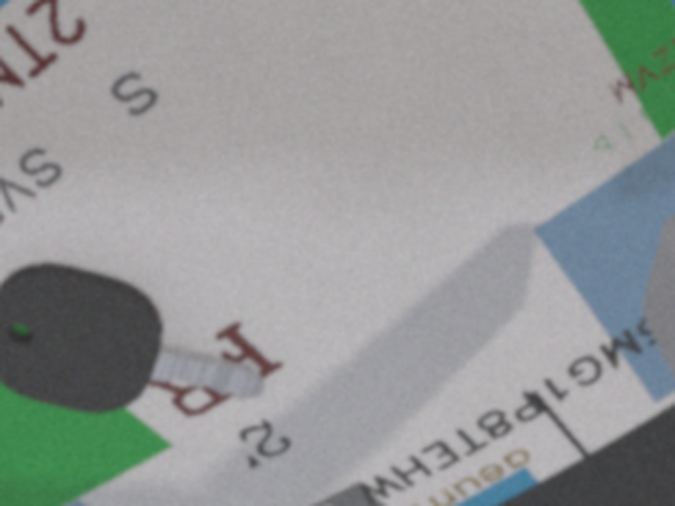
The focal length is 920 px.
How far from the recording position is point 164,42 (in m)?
0.12

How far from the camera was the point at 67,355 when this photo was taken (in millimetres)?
141

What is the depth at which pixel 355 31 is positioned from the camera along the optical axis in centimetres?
11.8

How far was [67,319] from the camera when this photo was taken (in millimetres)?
137

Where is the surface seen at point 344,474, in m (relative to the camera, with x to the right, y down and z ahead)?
(0.002, 0.041, 0.167)

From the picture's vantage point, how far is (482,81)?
4.89 inches

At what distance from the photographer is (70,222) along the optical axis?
130 millimetres

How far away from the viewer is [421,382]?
15.6 cm

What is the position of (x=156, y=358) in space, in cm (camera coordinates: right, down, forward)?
(-2.8, 1.7, 14.3)

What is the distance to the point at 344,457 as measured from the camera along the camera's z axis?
0.540ft
